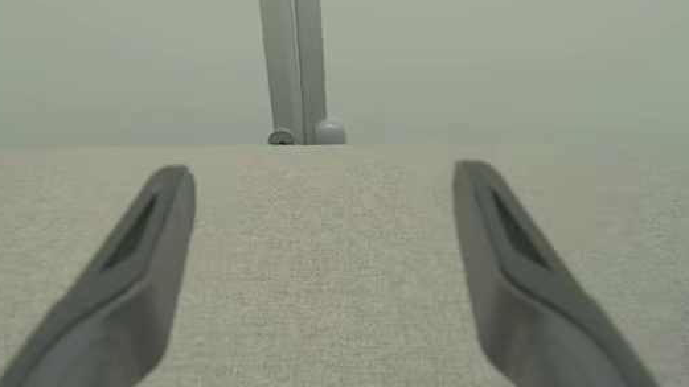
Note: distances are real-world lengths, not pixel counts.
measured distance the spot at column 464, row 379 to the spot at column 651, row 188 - 21.8 centimeters.
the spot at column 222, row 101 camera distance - 80.4 centimeters.
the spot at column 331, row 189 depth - 43.9 centimeters.
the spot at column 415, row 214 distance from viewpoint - 40.9 centimeters.
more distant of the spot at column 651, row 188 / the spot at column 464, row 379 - The spot at column 651, row 188.
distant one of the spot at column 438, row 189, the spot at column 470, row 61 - The spot at column 470, row 61.
